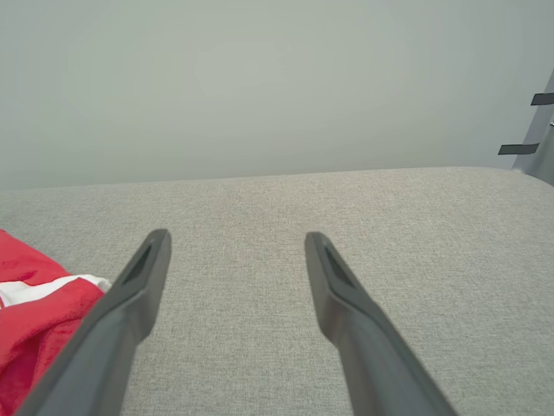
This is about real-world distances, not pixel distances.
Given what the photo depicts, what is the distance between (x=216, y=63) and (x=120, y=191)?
0.918 ft

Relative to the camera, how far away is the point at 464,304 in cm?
28.5

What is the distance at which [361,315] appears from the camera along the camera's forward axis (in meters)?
0.080

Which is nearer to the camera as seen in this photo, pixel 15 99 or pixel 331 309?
pixel 331 309

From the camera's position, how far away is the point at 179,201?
1.342ft

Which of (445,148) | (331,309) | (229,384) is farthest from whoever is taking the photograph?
(445,148)

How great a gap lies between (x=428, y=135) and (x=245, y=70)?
0.349 metres

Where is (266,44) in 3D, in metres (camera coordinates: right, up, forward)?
(-0.017, 0.265, 0.548)

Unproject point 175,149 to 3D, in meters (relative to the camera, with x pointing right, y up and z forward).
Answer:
(-0.206, 0.120, 0.660)

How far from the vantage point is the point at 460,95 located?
60.7 centimetres

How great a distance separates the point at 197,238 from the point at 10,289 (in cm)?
17.2

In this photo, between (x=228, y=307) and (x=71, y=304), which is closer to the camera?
(x=71, y=304)

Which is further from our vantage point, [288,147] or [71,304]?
[288,147]

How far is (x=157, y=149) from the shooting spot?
2.168 feet

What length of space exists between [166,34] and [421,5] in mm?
393

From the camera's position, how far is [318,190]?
429 mm

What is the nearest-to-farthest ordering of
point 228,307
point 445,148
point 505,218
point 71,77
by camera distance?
point 228,307 → point 505,218 → point 71,77 → point 445,148

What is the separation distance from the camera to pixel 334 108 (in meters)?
0.615

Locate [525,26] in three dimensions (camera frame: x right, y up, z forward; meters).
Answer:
(0.369, 0.271, 0.545)

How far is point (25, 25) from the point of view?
51.3cm

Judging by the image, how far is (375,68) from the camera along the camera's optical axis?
1.893ft

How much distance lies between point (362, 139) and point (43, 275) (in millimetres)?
557

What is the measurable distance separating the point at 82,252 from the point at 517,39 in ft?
2.240
